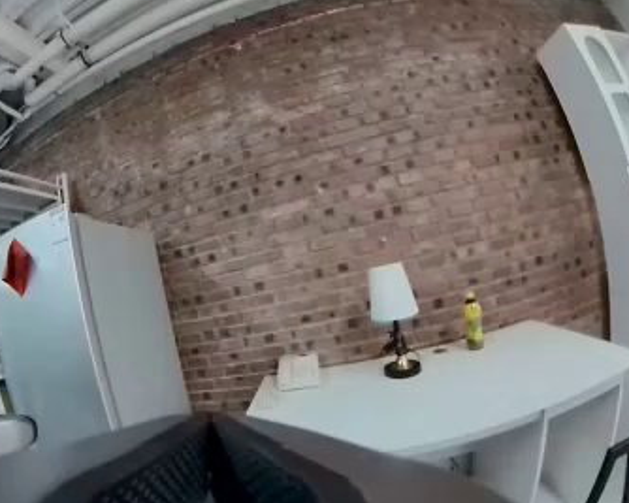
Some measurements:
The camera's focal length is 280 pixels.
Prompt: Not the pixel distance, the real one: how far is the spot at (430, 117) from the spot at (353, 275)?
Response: around 0.81m

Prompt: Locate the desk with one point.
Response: (460, 394)

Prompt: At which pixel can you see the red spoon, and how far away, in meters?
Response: no red spoon visible

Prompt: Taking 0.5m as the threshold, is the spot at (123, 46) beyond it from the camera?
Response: yes

